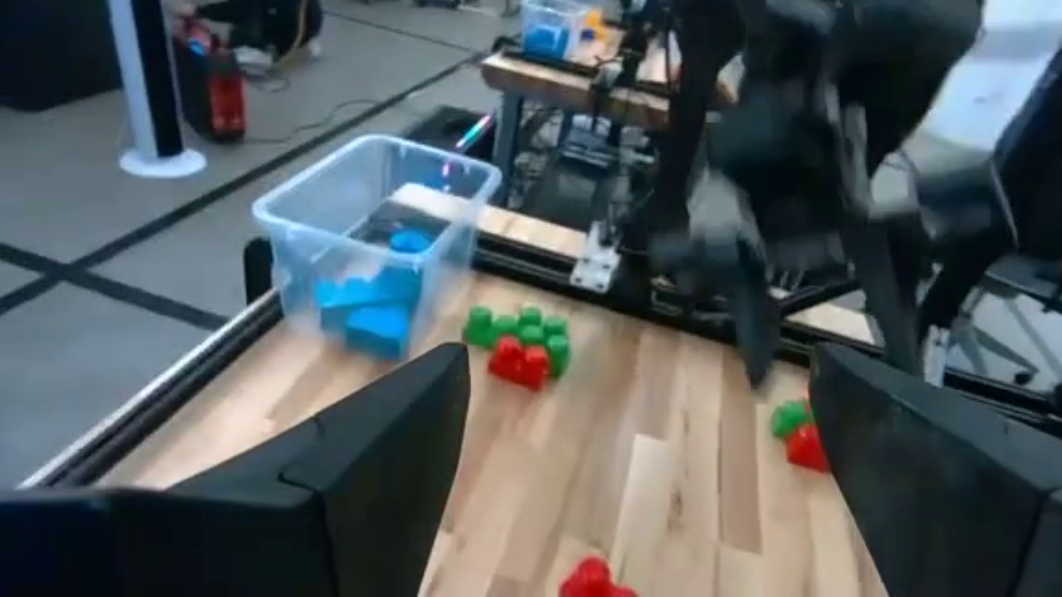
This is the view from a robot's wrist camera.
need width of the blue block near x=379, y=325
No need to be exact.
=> About 68mm.
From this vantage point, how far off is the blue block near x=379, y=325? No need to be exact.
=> About 634mm.
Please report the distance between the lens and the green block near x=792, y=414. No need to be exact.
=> About 663mm.
